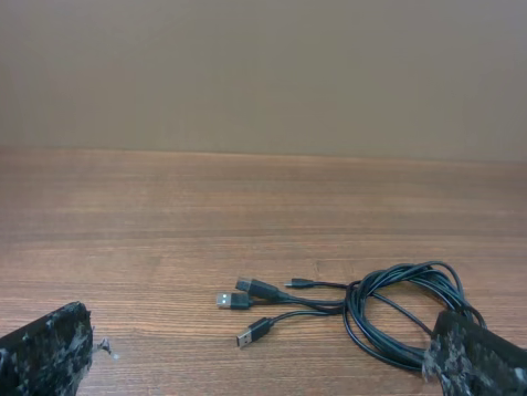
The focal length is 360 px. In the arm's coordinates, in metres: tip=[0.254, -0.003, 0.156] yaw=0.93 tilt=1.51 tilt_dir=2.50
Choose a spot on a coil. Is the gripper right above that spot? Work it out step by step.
Coil: at (406, 313)
Going straight down, the gripper lands: below the picture
Offset right in the picture ≈ 0.132 m
Offset up in the picture ≈ 0.164 m
Picture right, in the arm's axes = (cos(yaw), sin(yaw)) = (cos(0.93), sin(0.93)) = (0.598, 0.802)
Picture up, in the arm's axes = (-sin(yaw), cos(yaw)) = (-0.802, 0.598)
Move = offset right * picture right + offset up * picture up = 0.132 * (0.598, 0.802) + 0.164 * (-0.802, 0.598) = (-0.053, 0.204) m
Goal = tip + move = (0.254, -0.003) + (-0.053, 0.204) = (0.201, 0.201) m
Distance to move = sqrt((-0.053)^2 + 0.204^2) = 0.211 m
Lined up (within 0.02 m)? 0.211 >= 0.02, so no
